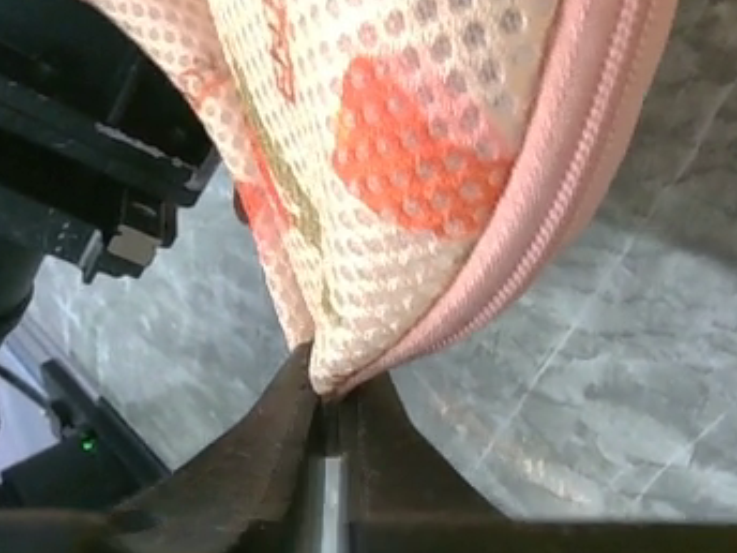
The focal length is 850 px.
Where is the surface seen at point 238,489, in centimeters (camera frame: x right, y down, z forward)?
(-1.3, 2.1, 8.3)

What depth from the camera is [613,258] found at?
0.17 m

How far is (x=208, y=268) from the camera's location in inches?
13.17

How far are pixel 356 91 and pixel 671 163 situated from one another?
0.09 meters

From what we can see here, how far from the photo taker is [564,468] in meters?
0.21

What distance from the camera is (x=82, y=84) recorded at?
173 mm

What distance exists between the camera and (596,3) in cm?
7.6

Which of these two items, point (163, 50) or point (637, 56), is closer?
point (637, 56)

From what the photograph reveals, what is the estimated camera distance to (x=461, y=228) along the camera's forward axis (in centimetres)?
9.3

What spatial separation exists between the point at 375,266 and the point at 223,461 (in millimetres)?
29

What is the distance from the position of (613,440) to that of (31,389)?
51.3 centimetres

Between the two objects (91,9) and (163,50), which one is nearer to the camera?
(163,50)

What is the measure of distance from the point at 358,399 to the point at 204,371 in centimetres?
27.7

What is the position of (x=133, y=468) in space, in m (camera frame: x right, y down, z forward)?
(-0.138, 0.113, 0.497)

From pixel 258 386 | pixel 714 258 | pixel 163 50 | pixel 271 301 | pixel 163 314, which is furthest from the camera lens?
pixel 163 314

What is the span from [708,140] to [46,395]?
0.54m

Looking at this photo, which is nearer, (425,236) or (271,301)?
(425,236)

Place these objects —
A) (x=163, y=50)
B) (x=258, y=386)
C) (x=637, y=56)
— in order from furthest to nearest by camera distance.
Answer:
(x=258, y=386)
(x=163, y=50)
(x=637, y=56)

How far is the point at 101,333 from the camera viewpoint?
487 millimetres

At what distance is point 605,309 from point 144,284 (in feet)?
0.89

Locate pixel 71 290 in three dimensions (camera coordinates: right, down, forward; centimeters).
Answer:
(-17.9, 0.8, 50.5)

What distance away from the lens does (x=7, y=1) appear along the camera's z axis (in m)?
0.17

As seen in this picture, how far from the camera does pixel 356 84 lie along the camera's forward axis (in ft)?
0.30
